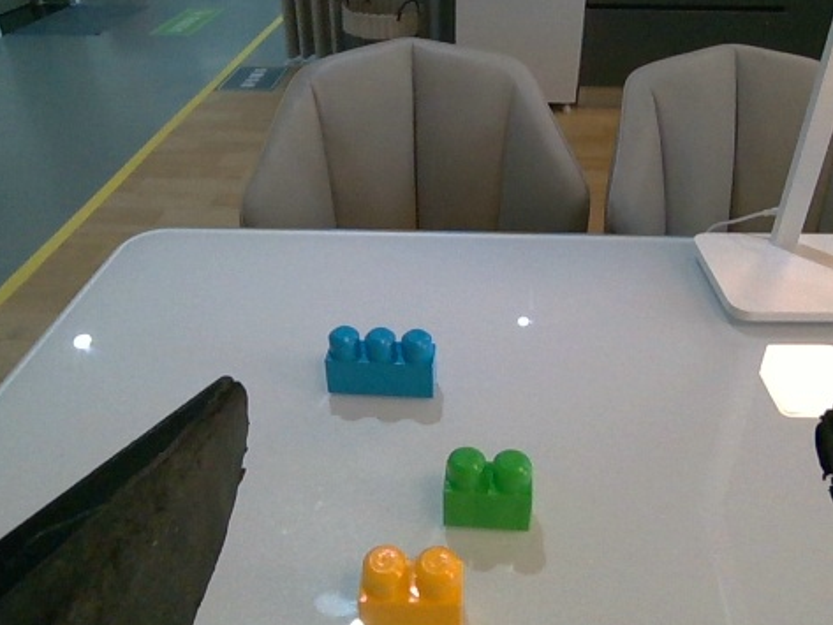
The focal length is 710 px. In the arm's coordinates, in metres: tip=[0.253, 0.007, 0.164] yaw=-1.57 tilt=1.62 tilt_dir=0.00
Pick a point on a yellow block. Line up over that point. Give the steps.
Yellow block: pixel (411, 590)
Spot straight below the gripper: below the image
Gap right in the image ≈ -0.035 m
Gap up in the image ≈ 0.202 m
Image right, in the arm's axes = (cos(yaw), sin(yaw)) = (cos(-1.57), sin(-1.57)) = (0.001, -1.000)
Image up, in the arm's axes = (-sin(yaw), cos(yaw)) = (1.000, 0.001)
Move = gap right × image right + gap up × image up = -0.035 × (0.001, -1.000) + 0.202 × (1.000, 0.001) = (0.202, 0.035) m
Target = tip + move = (0.253, 0.007) + (0.202, 0.035) = (0.455, 0.042) m
Distance to move = √(0.202² + 0.035²) = 0.205 m
Lined up already (within 0.02 m)? 0.205 ≥ 0.02, so no
